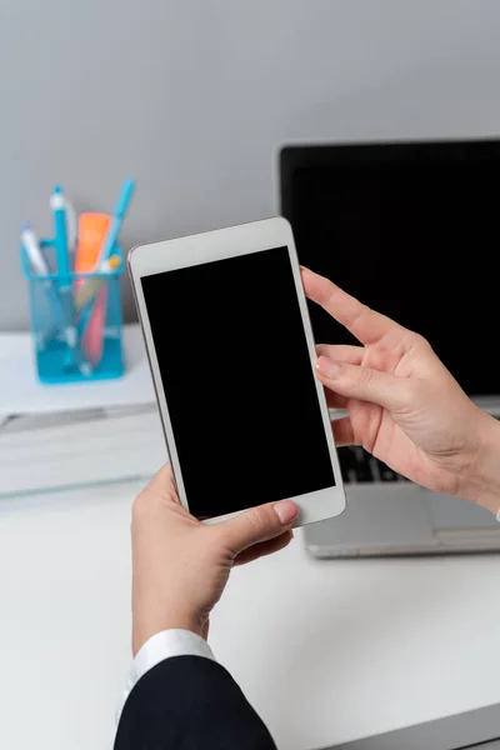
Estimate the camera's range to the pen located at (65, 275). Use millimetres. 986 mm.
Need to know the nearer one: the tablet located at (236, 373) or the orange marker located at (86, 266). The tablet.
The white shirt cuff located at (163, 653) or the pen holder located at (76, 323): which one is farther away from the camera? The pen holder.
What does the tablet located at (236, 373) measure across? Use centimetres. 10.6 cm.
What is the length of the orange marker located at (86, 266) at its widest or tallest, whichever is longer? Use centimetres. 12.2 cm.
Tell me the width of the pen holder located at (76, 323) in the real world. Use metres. 0.073 m.
